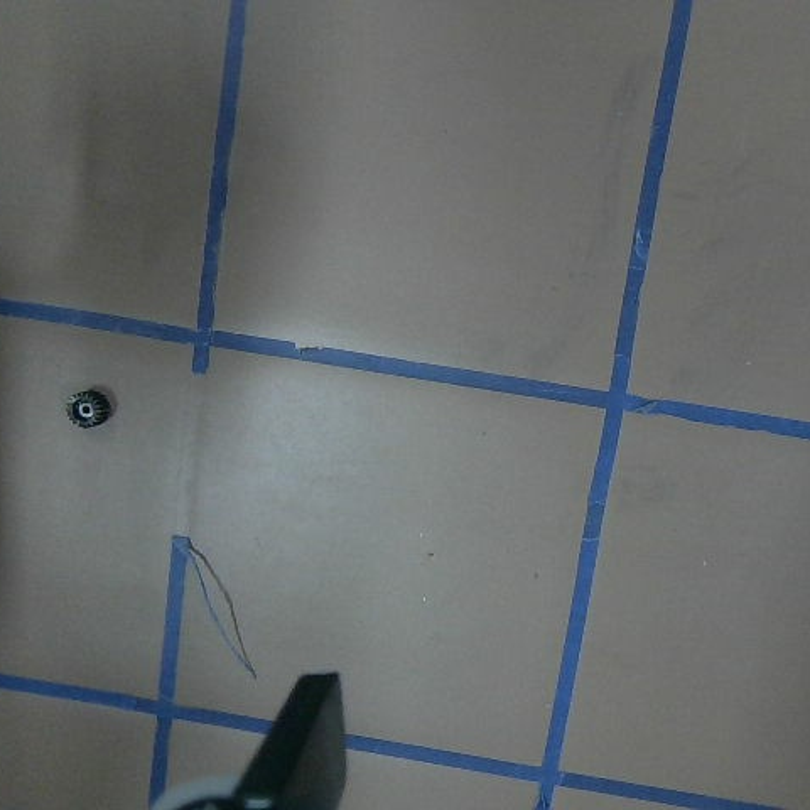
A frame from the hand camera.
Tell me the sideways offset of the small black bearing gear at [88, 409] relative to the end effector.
Taken left-right from the claw, the small black bearing gear at [88, 409] is located 273 mm left.
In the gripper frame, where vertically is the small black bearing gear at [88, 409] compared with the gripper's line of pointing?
According to the wrist camera, the small black bearing gear at [88, 409] sits relative to the claw's center line at 24 mm up.
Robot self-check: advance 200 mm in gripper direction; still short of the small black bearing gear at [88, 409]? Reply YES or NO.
YES
